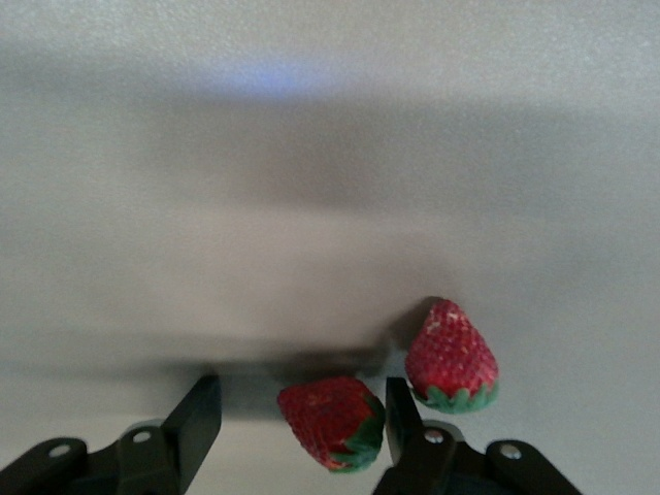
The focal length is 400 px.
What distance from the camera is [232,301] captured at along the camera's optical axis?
0.135m

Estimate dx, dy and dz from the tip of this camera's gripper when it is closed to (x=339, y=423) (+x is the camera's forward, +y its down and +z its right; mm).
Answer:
(-36, -4, 13)

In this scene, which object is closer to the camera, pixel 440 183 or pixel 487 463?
pixel 487 463

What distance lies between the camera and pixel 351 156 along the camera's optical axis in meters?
0.120

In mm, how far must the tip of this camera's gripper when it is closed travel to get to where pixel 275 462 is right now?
32

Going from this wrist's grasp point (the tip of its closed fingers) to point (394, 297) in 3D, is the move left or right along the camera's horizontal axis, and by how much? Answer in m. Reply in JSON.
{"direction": "right", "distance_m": 0.032}

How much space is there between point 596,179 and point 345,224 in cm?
8.3

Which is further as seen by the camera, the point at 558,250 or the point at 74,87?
the point at 558,250

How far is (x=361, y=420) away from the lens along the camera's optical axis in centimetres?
12.9

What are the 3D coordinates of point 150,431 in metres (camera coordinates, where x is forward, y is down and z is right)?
(0.113, 0.052, -0.052)

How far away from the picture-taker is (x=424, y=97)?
0.376 feet

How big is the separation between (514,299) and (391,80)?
0.089 meters

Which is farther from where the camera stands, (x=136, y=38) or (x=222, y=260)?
(x=222, y=260)

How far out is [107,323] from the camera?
13.4 cm

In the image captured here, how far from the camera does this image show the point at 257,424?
0.516 ft

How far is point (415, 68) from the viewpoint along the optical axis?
112mm

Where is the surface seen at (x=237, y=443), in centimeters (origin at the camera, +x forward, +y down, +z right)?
(16.0, 7.9, -3.8)

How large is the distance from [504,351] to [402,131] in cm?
9.4

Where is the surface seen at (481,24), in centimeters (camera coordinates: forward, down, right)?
(10.8, -6.2, 4.1)

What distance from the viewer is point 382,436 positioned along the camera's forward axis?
0.133 meters

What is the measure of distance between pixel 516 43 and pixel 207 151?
9.3 centimetres

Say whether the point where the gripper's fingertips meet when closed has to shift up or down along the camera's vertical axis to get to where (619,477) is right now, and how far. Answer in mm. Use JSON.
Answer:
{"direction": "down", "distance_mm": 49}

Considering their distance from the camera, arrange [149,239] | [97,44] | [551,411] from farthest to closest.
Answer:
[551,411]
[149,239]
[97,44]

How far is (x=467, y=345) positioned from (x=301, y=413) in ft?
0.196

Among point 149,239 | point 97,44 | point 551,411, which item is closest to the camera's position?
point 97,44

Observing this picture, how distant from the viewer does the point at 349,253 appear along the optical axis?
13.2 centimetres

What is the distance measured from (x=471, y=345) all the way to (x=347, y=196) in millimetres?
64
